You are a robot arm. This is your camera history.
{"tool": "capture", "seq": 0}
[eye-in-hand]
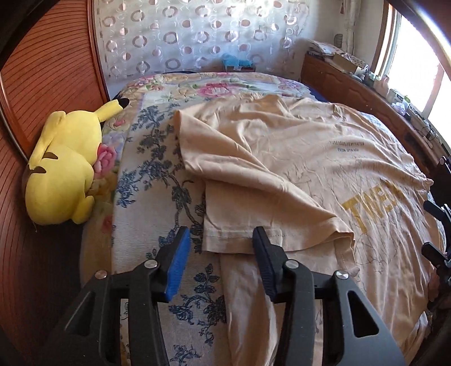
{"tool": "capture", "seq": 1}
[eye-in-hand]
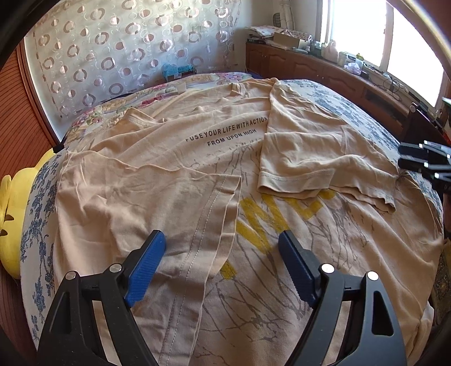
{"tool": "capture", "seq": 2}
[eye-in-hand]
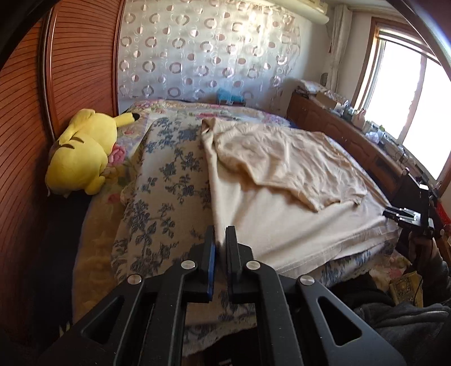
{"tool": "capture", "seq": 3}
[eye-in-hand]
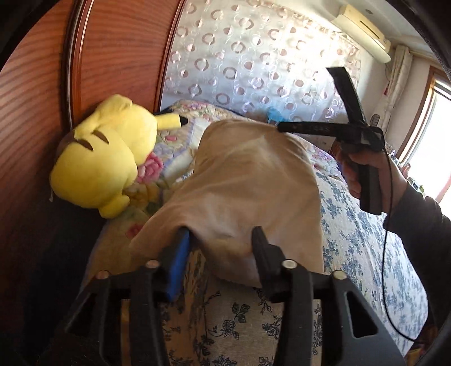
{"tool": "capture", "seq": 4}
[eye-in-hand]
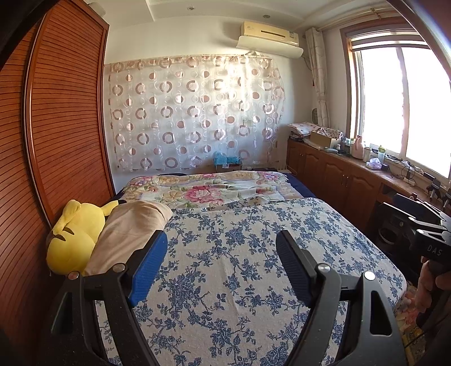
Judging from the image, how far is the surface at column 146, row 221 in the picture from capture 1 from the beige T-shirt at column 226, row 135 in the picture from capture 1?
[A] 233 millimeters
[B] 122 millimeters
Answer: B
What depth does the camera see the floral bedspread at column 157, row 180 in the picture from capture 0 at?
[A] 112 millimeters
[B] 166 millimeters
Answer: B
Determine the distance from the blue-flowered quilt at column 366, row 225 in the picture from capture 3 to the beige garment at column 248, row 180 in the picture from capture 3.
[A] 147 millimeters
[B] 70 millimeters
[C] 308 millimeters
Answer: C
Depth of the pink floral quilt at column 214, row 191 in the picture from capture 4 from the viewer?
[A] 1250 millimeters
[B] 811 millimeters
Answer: A
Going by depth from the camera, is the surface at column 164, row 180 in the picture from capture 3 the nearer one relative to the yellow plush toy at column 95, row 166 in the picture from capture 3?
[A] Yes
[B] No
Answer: B
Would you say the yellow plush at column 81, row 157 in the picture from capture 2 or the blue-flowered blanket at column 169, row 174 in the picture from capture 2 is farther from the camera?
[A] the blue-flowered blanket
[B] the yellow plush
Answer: B
